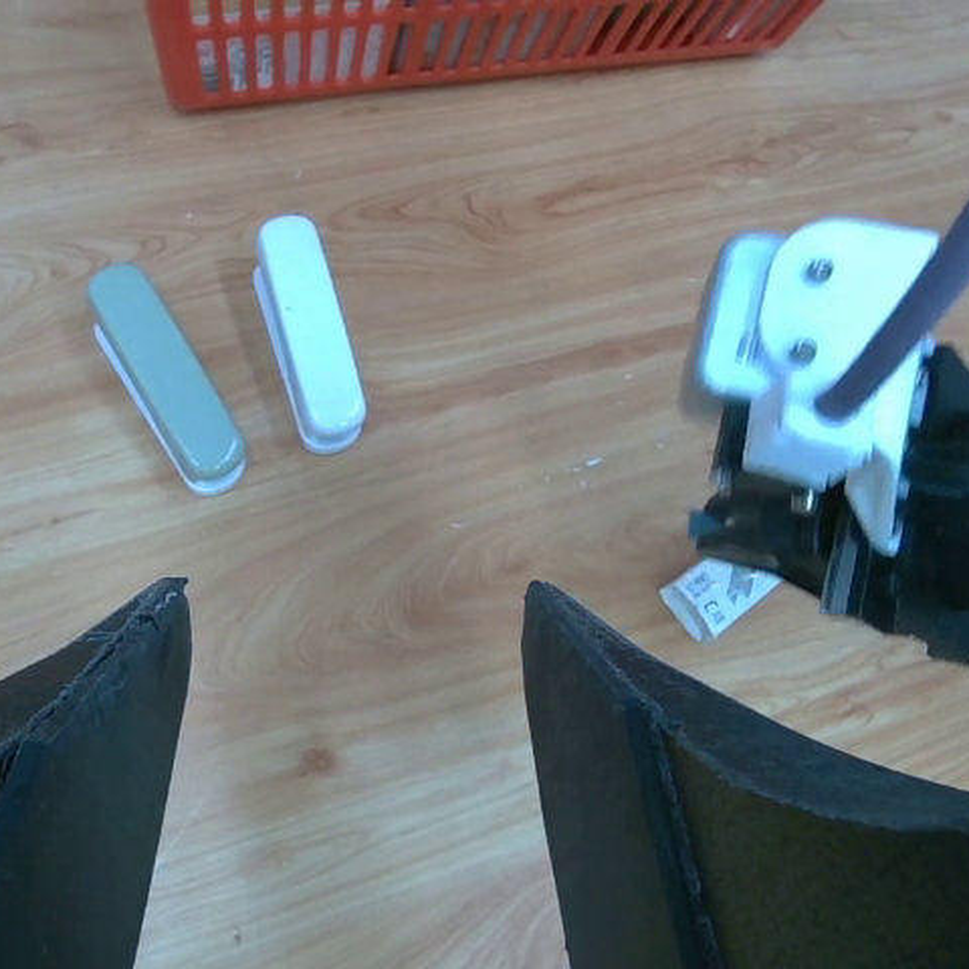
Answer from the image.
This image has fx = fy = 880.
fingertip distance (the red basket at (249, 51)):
36.9 centimetres.
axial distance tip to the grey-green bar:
20.4 centimetres.
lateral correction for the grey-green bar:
Left 9.2 centimetres.
